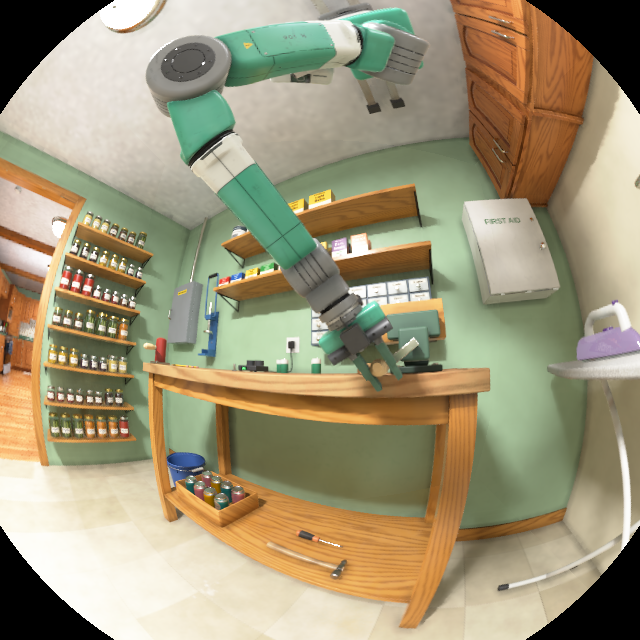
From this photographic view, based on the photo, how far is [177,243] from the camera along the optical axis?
1.973m

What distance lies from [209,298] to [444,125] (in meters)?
2.122

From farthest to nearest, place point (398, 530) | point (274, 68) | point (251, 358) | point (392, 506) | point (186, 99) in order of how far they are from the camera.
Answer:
point (251, 358), point (392, 506), point (398, 530), point (274, 68), point (186, 99)

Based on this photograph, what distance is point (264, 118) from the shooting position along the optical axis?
1001mm

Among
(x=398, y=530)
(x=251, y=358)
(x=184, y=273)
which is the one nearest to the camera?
(x=398, y=530)

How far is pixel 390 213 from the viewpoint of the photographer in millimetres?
1063

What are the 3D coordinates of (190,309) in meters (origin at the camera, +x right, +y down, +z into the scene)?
(-1.022, -0.083, 1.611)

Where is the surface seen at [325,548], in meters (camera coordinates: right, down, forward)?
(0.021, 0.871, 0.563)

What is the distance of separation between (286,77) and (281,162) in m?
1.139

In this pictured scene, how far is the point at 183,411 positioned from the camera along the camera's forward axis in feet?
5.183

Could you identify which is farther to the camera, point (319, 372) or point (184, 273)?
point (184, 273)

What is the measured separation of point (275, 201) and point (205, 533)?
1438 mm

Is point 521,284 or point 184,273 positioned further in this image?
point 184,273

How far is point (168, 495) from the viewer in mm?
754

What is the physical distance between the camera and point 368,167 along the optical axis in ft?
4.137

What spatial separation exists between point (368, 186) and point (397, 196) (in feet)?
1.277

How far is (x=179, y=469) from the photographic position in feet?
3.377

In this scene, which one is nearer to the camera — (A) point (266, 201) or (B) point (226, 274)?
(A) point (266, 201)

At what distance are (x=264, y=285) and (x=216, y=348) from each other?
2.121 ft

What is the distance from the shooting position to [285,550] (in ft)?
1.717

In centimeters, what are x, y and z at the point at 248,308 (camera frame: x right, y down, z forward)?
(-46.3, -7.5, 143.5)

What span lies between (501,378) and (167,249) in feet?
8.960

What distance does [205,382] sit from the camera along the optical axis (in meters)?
0.647
